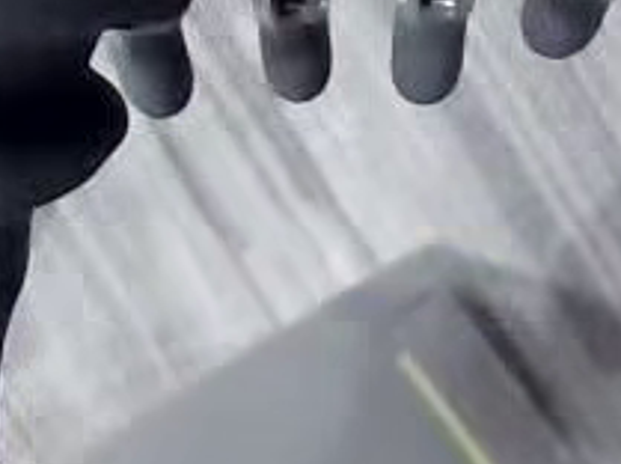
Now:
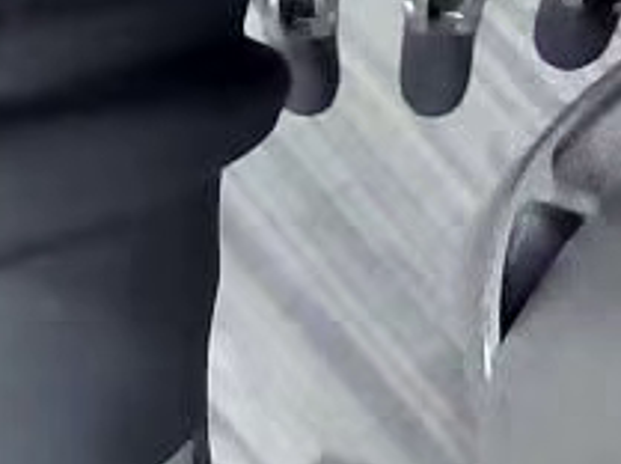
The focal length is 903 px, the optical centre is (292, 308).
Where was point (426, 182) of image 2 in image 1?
out of view
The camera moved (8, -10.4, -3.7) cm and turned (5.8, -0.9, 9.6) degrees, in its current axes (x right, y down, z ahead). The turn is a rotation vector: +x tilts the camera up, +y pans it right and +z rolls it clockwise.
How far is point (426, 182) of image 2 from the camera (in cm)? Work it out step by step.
In image 1: out of view, so can't triangulate
Depth ≈ 59.0 cm
